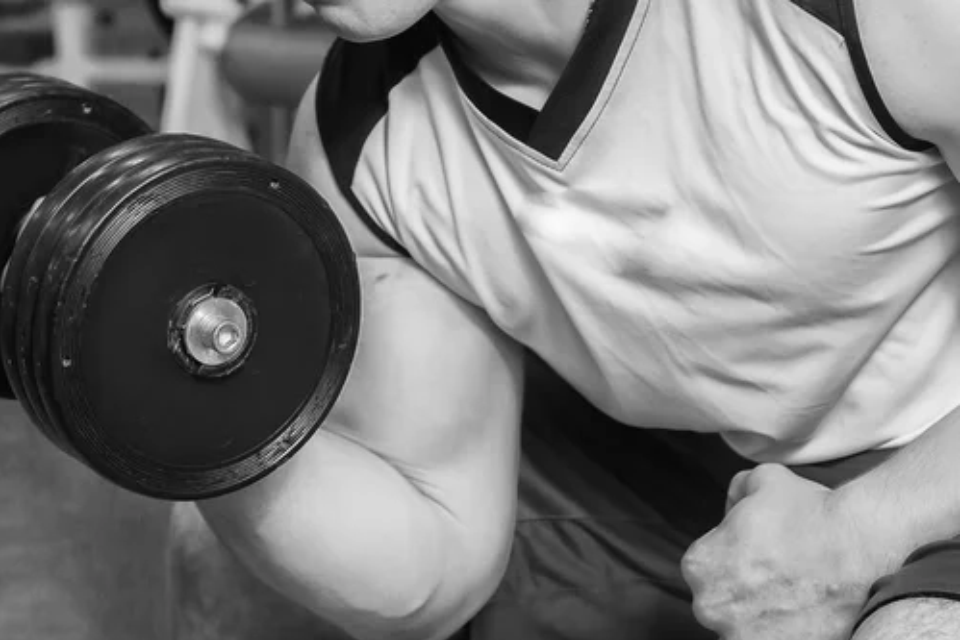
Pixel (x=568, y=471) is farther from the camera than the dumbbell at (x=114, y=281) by 0.39 meters.
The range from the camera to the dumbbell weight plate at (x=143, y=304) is 1.54 meters.
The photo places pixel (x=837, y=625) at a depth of 1.59 meters.
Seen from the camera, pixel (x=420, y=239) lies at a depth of 1.74 meters.
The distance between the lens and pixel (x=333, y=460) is 1.69 meters.
